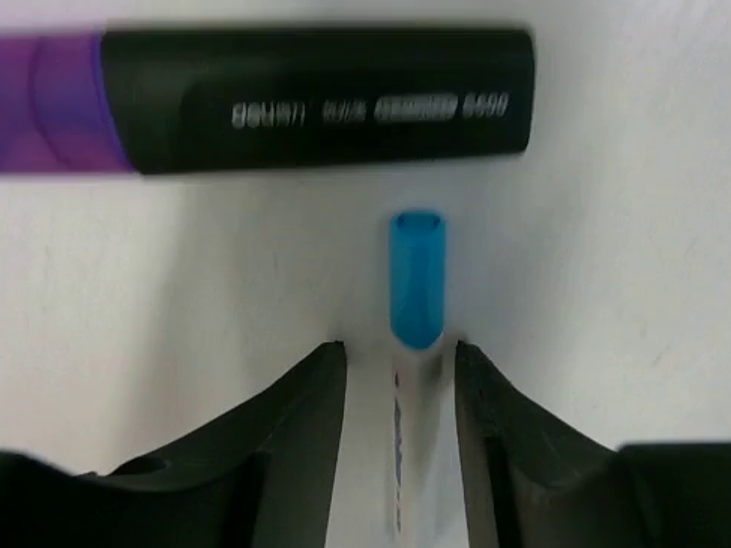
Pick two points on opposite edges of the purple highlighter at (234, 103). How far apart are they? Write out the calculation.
True size ≈ 2.3 cm
Edges: (233, 29), (236, 169)
Size in the image = √((236 - 233)² + (169 - 29)²) = 140 px
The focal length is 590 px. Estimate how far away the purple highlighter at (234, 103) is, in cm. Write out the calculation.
Distance from the camera = focal length · true size / size in the image = 590 · 2.3 / 140 = 9.7 cm
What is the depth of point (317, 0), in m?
0.103
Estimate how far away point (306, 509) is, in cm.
9.9
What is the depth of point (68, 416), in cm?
16.0
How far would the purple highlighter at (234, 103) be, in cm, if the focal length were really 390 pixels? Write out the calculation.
Distance from the camera = focal length · true size / size in the image = 390 · 2.3 / 140 = 6.4 cm
